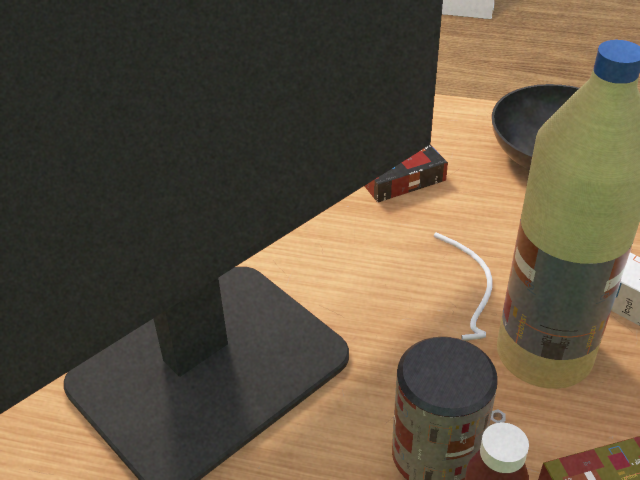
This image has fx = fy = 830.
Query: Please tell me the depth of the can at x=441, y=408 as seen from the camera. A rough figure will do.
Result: about 59 centimeters
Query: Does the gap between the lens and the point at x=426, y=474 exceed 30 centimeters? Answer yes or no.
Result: yes
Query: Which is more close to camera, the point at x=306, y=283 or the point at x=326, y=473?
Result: the point at x=326, y=473
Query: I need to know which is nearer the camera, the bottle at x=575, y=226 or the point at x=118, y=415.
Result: the bottle at x=575, y=226
